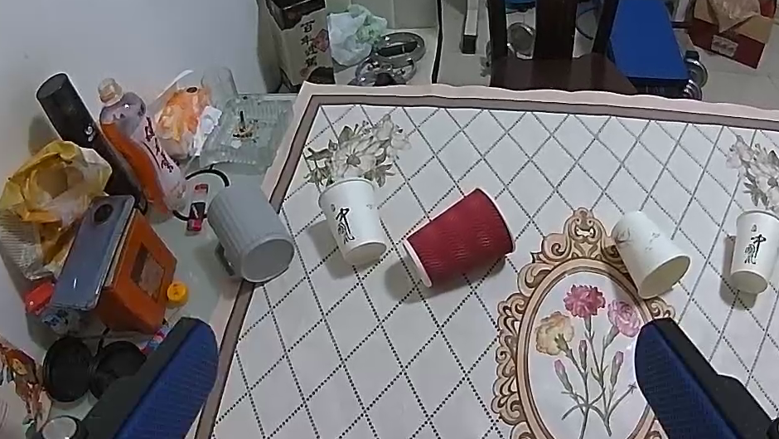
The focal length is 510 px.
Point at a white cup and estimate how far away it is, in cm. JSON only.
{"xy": [652, 255], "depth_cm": 51.2}
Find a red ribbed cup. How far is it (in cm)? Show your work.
Position in the image: (459, 249)
Endpoints: (413, 275), (502, 216)
Size in pixels = sqrt((502 - 413)**2 + (275 - 216)**2) = 107 px
Actual size ~ 11.4 cm
Depth = focal length * actual size / size in pixels = 510 * 11.4 / 107 = 54.3 cm
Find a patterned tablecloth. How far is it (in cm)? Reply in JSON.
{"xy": [387, 398], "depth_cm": 49.0}
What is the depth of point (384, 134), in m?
0.75
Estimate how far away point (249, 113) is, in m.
0.78
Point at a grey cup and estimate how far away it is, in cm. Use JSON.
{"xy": [252, 232], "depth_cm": 55.1}
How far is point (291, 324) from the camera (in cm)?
55.3
